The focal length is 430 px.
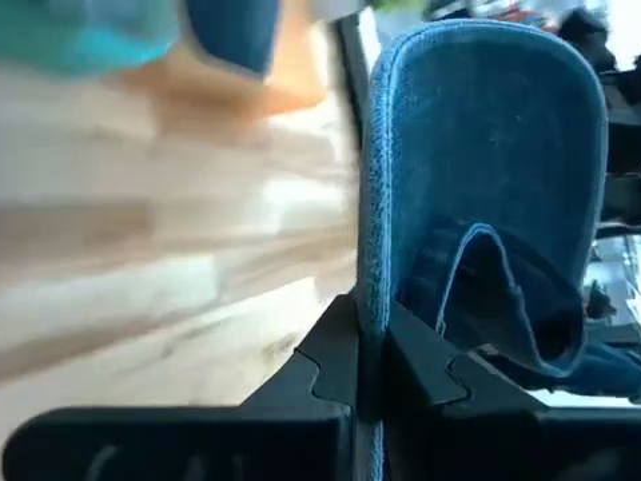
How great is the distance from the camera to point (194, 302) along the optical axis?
319 mm

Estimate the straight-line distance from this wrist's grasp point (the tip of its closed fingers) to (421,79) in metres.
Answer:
0.08

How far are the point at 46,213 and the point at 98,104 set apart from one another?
0.08m

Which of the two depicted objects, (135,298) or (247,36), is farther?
(247,36)

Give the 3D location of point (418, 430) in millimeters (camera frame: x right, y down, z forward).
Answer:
(15, 28, 64)

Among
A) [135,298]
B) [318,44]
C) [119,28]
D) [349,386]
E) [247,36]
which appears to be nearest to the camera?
[349,386]

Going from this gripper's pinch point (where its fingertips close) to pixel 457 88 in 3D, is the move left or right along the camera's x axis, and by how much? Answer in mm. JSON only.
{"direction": "right", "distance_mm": 36}

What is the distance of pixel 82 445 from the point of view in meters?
0.04

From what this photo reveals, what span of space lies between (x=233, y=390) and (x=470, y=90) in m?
0.28

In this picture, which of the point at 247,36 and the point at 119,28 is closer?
the point at 119,28

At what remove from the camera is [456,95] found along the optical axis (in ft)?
0.50

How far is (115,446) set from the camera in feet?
0.11

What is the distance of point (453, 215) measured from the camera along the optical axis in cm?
17.0

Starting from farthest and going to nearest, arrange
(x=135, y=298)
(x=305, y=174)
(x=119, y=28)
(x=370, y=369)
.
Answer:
(x=305, y=174) → (x=135, y=298) → (x=119, y=28) → (x=370, y=369)

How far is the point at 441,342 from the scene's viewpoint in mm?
77

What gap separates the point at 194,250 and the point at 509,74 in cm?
24.7

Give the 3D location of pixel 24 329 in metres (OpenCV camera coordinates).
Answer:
(-0.147, 0.044, 0.216)

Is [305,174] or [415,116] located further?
[305,174]

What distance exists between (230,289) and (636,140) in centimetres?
32.6

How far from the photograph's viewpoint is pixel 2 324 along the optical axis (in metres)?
0.21

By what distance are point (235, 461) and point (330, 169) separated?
0.54 metres

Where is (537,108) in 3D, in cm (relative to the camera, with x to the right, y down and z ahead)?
(8.3, -5.0, 16.3)

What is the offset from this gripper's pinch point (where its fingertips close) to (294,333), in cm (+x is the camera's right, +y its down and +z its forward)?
(-3.8, 7.2, 32.1)

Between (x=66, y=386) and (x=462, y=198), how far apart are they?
0.725ft

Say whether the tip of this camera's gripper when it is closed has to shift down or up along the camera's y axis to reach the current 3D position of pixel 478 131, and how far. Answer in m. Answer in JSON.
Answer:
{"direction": "up", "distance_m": 0.062}

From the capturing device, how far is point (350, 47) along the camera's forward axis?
66.0cm

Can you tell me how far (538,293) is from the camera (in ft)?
0.54
